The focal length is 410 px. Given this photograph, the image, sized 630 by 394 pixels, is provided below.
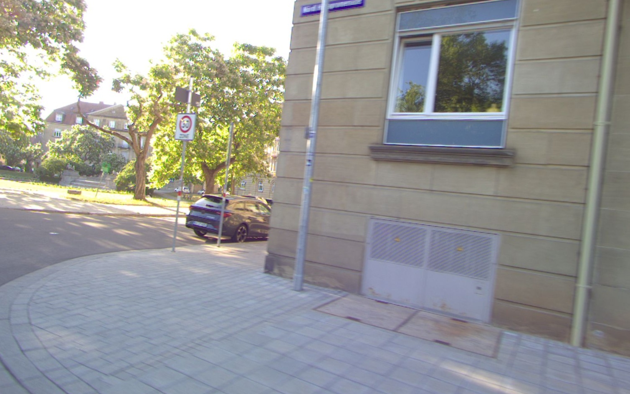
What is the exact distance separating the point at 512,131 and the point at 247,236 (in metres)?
9.22

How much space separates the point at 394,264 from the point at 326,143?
225 centimetres

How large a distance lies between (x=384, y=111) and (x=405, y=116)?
34cm

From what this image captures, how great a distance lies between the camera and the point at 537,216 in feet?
18.2

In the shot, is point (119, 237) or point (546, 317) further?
point (119, 237)

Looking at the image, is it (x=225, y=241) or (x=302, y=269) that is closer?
(x=302, y=269)

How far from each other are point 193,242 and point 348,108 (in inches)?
273

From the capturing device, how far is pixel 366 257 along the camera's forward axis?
6.64 meters

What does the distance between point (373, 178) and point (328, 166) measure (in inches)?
32.9

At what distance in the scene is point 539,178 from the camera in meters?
5.55

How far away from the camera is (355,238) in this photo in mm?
6724

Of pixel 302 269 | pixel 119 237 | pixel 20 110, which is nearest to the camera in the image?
pixel 302 269

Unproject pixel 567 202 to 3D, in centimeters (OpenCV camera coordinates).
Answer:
(325, 7, 541)

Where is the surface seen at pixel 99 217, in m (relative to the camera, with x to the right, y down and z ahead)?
(-8.27, 0.78, 15.53)

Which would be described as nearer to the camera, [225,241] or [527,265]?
[527,265]

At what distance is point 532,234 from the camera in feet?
18.3

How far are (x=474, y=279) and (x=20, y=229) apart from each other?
10.0m

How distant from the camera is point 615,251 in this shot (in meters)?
5.13

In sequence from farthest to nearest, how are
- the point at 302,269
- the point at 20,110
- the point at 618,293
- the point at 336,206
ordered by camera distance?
the point at 20,110 → the point at 336,206 → the point at 302,269 → the point at 618,293

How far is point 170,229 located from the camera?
46.4ft

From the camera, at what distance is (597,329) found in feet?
16.9

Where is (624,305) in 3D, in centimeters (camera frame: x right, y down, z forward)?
(372, 125, 505)

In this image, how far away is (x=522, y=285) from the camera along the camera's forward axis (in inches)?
219
